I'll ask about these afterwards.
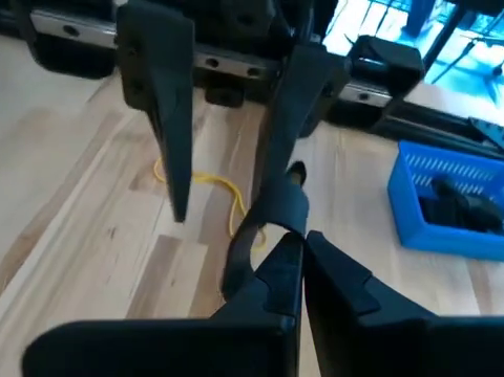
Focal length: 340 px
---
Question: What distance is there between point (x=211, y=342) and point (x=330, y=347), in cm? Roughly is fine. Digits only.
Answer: 5

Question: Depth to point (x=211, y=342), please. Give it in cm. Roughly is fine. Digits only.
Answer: 3

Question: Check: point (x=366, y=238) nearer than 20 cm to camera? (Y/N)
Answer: N

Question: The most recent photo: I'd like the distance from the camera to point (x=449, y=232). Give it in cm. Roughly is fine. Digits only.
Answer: 30

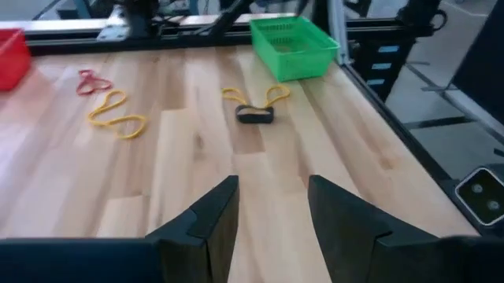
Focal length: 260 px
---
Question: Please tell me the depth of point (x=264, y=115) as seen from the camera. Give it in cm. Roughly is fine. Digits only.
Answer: 35

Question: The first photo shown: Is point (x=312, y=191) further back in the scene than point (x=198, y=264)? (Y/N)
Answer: Y

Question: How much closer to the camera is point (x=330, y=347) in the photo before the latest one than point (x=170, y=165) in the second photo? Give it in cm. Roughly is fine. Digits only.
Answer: 23

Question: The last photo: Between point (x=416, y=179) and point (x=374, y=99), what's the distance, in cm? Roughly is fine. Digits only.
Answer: 16

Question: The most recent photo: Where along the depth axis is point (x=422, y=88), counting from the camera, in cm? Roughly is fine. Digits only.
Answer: 199

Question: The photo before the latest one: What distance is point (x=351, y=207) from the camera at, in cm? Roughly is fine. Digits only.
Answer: 37

